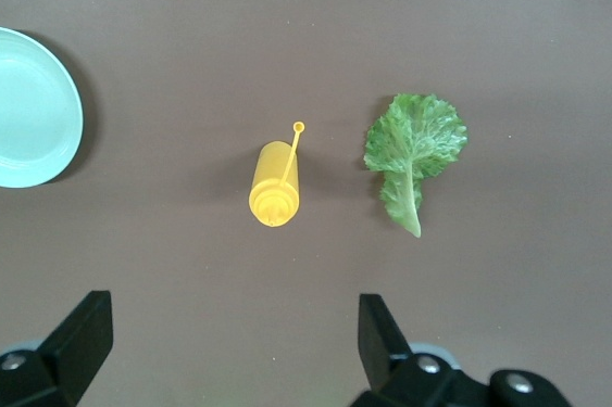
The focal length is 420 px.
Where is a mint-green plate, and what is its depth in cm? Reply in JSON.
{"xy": [2, 105], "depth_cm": 52.5}
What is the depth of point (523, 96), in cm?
50.1
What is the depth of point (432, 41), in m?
0.488
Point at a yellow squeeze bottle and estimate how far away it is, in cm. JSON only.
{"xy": [274, 185], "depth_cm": 39.1}
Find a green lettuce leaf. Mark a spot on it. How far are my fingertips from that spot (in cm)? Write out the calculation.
Where the fingertips would meet: pixel (239, 303), depth ~ 16.4 cm
Green lettuce leaf: pixel (411, 150), depth ~ 50.2 cm
Forward = object depth - fingertip depth = 50.2 - 16.4 = 33.8 cm
Right of the fingertips ~ 18.3 cm
Down from the fingertips ~ -6.0 cm
Total distance = sqrt(forward**2 + right**2 + down**2) = sqrt(33.8**2 + 18.3**2 + (-6.0)**2) = 38.9 cm
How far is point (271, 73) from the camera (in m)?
0.505
